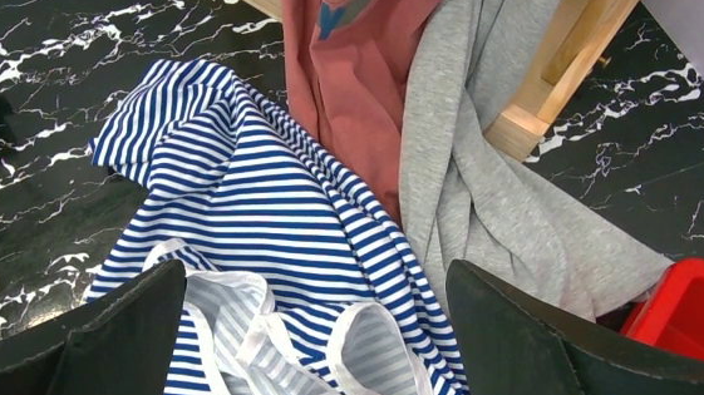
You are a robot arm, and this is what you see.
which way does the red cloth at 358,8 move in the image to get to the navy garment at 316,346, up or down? down
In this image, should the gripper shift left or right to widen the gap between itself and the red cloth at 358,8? left
